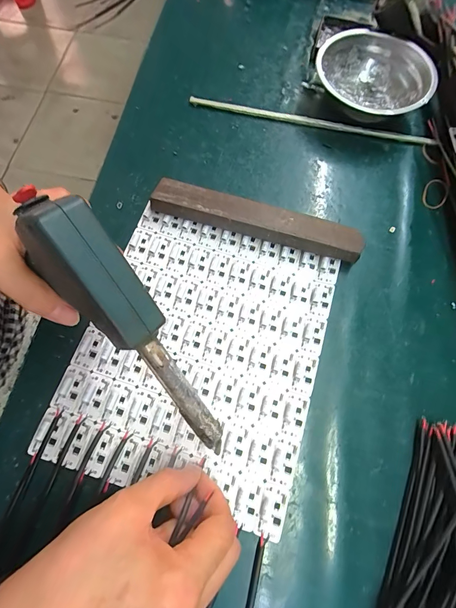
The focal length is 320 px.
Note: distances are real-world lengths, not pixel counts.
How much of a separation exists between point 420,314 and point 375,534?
18.6 centimetres

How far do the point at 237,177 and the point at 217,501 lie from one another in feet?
0.96

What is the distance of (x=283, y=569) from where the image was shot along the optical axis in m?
0.23

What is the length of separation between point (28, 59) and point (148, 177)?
1691 millimetres

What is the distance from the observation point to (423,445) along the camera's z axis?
24.9 centimetres

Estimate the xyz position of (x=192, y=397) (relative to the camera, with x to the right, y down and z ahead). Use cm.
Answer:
(-2.1, 5.7, 19.4)

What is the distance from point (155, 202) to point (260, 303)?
5.38 inches

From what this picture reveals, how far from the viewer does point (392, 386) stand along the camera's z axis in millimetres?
270

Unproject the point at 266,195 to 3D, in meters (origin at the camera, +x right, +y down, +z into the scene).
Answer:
(0.040, -0.113, 0.328)

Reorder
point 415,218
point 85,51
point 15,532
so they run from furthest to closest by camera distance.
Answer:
point 85,51 → point 415,218 → point 15,532

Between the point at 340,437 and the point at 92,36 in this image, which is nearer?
the point at 340,437

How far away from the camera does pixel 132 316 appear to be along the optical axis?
0.17 m

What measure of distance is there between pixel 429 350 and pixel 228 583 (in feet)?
0.80

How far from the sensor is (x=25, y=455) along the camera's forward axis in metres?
0.24

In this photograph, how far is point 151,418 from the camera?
25.3 cm

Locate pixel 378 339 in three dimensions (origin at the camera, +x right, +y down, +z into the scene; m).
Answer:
(0.135, 0.032, 0.285)

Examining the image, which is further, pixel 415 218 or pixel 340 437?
pixel 415 218

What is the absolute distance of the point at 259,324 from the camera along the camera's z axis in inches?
11.09

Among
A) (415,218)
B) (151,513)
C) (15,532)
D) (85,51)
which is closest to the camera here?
(151,513)

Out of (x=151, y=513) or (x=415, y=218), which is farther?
(x=415, y=218)

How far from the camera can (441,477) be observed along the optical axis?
0.765 feet

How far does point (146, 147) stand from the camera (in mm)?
340

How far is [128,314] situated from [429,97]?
14.76 inches
